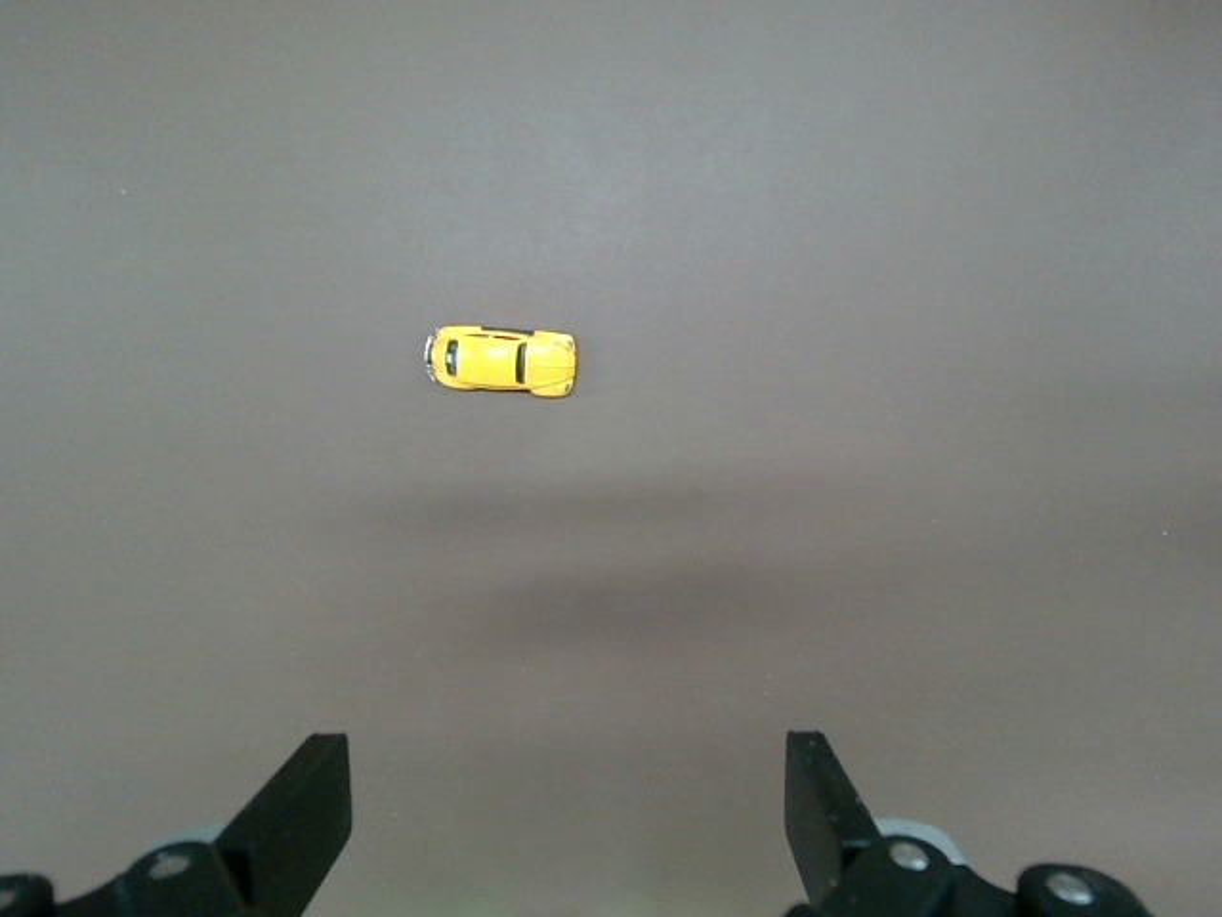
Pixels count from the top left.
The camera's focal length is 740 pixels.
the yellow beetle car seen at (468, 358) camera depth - 53.8 cm
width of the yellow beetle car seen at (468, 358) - 4.4 cm
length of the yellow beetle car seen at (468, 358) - 11.2 cm
